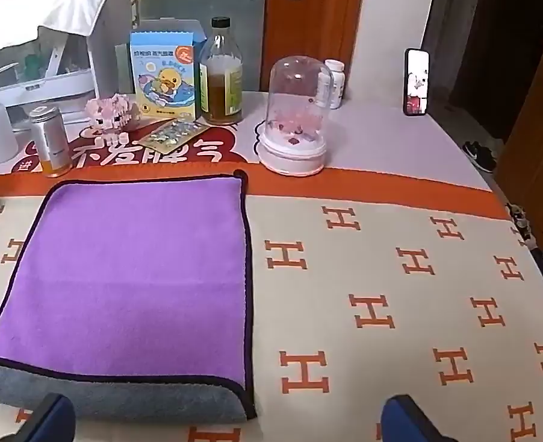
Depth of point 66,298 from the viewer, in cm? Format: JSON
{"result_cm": 35.8}
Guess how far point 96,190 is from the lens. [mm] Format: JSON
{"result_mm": 492}
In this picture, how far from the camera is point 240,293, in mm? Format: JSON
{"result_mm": 391}
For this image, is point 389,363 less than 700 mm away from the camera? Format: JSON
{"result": true}
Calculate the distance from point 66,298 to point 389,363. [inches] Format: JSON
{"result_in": 14.2}
